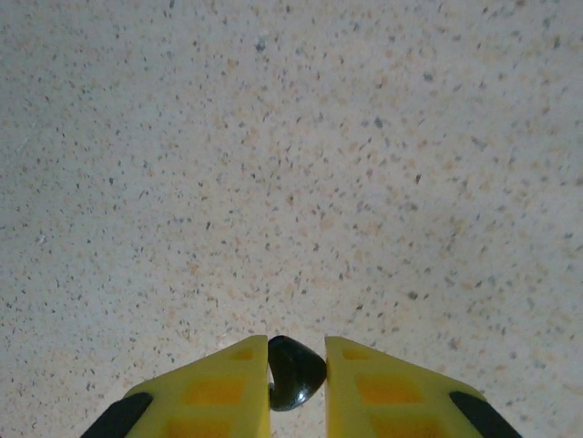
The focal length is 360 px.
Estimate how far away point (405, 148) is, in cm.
14.9
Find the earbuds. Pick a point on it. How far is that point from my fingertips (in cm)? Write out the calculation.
Where the fingertips would meet: pixel (298, 355), depth ≈ 9.3 cm
Earbuds: pixel (293, 372), depth ≈ 8.3 cm
Forward = object depth - fingertip depth = 8.3 - 9.3 = -1.0 cm
Right of the fingertips ≈ -0.1 cm
Down from the fingertips ≈ 0.1 cm
Straight-line distance = sqrt(forward^2 + right^2 + down^2) = sqrt((-1.0)^2 + (-0.1)^2 + 0.1^2) = 1.0 cm
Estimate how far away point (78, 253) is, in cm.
21.9
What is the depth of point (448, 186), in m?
0.14
